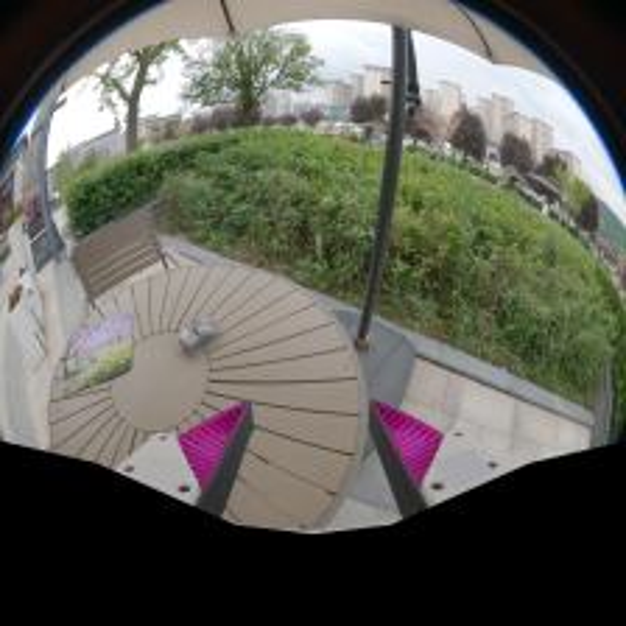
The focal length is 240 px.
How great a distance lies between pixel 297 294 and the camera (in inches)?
24.80

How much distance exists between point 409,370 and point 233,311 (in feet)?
3.667

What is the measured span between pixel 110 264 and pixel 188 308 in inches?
31.14

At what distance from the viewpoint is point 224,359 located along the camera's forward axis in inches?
18.70

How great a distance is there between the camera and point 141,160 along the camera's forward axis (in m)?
2.293

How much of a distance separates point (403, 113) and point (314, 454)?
0.922 metres

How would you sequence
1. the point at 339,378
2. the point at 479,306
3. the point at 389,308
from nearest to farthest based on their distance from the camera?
the point at 339,378, the point at 479,306, the point at 389,308

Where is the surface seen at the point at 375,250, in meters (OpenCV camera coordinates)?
(0.243, -0.241, 0.909)

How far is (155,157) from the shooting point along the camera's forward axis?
8.043ft

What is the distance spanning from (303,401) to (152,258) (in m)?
1.125

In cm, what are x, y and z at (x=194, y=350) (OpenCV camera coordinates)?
(-25.8, 8.3, 48.1)

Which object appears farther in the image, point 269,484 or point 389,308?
point 389,308

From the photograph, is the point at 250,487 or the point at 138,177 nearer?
the point at 250,487

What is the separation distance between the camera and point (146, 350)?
466 millimetres

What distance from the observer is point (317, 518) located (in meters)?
0.263

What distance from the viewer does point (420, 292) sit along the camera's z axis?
1494 mm

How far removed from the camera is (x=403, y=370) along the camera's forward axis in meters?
1.313

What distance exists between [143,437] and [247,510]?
0.233 m

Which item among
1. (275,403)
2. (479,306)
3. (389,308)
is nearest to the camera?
(275,403)

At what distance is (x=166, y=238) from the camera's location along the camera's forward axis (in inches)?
99.16

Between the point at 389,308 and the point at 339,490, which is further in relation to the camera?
the point at 389,308

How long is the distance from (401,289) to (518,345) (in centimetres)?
97.5

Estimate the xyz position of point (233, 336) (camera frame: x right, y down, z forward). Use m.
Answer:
(-0.177, 0.054, 0.519)
